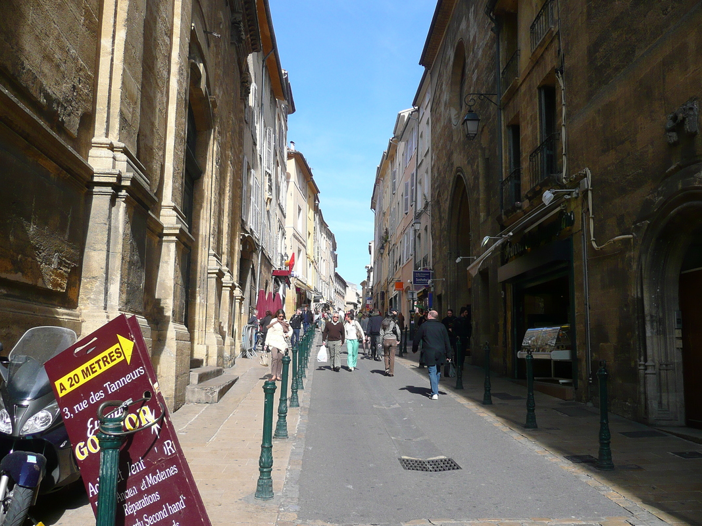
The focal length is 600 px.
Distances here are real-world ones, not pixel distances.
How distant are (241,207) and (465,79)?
358 inches

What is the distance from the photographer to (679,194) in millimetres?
7610

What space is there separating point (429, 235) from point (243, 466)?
74.6 ft

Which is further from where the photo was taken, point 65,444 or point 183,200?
point 183,200

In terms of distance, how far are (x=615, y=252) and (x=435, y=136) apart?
17945 millimetres

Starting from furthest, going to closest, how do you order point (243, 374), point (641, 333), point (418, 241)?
point (418, 241) > point (243, 374) > point (641, 333)

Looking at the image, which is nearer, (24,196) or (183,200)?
(24,196)

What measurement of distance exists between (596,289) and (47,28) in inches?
345

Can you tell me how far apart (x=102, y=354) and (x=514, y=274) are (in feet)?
38.5

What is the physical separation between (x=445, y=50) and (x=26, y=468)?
24.3m

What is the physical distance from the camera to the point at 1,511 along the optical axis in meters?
3.32

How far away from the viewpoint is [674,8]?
7.80 m

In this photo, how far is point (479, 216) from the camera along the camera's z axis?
18180mm

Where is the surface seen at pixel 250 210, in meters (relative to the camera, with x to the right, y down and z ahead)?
(-3.73, -1.98, 22.42)

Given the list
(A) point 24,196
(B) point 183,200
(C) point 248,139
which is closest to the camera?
(A) point 24,196

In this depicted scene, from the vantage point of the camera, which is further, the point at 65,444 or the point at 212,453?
the point at 212,453

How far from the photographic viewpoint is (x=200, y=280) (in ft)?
40.7

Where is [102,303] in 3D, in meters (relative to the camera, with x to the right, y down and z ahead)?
(-2.60, 0.42, 6.34)

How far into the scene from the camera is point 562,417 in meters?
9.47

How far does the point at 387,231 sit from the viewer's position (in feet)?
159

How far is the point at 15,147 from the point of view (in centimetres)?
478

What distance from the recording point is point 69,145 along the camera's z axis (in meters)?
5.86

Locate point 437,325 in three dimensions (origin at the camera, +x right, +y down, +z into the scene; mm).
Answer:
(1743, 1260, 11918)
